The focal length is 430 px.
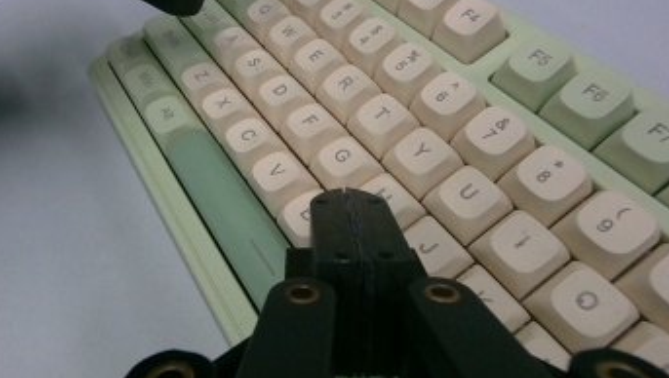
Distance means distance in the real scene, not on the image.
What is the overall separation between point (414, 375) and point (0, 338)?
0.156 m

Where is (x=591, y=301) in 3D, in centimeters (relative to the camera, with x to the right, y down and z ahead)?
(5.9, 2.6, 10.1)

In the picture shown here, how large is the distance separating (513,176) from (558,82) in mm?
34

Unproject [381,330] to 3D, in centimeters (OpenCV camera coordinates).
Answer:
(0.8, 2.5, 7.5)

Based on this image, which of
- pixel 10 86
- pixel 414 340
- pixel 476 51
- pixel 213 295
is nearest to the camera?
pixel 414 340

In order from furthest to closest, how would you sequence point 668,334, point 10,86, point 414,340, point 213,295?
point 10,86 > point 213,295 > point 668,334 > point 414,340

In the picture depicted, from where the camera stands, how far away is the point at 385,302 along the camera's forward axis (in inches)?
2.93

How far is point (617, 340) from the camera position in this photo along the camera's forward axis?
9.8 centimetres

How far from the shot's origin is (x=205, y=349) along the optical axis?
135mm

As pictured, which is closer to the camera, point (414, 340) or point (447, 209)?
point (414, 340)

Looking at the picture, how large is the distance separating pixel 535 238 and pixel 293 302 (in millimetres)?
72

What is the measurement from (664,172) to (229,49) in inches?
5.71

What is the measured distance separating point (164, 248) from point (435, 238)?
0.100 meters

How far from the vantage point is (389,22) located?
0.163 metres

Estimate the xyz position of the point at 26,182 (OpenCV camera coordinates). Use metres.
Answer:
(-0.139, -0.003, 0.182)

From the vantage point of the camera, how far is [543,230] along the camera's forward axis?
111 millimetres

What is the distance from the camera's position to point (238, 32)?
0.171 meters

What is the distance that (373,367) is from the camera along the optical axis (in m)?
0.075

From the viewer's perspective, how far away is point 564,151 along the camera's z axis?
11.9cm

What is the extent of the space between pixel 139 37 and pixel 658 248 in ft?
0.672

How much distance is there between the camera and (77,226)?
0.166 meters

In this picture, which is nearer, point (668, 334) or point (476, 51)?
point (668, 334)

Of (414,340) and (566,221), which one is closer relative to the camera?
(414,340)
